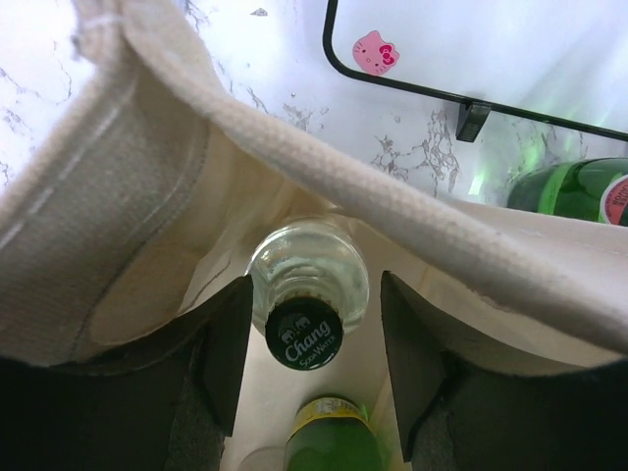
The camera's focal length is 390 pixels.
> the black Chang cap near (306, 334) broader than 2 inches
No
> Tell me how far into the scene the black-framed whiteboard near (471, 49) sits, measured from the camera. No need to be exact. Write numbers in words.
Nine inches
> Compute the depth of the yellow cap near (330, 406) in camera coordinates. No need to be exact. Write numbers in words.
Eleven inches
